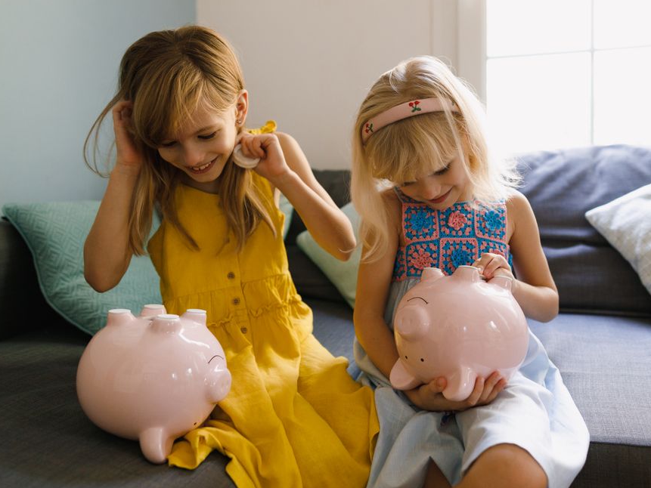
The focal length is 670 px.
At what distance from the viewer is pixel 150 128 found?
115 centimetres

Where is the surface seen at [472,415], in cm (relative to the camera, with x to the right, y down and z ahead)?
(22, 26, 100)

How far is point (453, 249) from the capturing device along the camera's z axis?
4.03 ft

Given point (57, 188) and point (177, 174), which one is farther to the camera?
point (57, 188)

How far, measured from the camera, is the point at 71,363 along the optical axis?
1422 millimetres

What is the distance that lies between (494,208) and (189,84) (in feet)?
1.93

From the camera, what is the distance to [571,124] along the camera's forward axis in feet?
7.61

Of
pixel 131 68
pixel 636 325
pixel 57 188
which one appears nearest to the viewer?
pixel 131 68

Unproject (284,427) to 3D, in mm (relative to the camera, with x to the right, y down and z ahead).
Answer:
(-66, 296, 1085)

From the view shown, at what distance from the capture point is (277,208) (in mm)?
1401

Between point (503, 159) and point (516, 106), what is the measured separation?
1200 millimetres

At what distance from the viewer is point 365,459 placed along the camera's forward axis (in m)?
1.05

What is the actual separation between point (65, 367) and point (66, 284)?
0.97ft

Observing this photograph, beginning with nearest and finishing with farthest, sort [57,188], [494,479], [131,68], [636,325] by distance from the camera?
[494,479], [131,68], [636,325], [57,188]

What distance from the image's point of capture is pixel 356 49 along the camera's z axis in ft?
8.11

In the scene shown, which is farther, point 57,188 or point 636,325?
point 57,188

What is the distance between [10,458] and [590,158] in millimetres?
1667

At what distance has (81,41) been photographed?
2.12 metres

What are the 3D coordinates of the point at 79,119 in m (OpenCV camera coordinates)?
(-0.77, -0.39, 2.13)

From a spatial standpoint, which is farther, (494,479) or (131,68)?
(131,68)

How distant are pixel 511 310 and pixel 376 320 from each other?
1.03 ft

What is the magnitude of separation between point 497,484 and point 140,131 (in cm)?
80

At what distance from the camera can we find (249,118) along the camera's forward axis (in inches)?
106
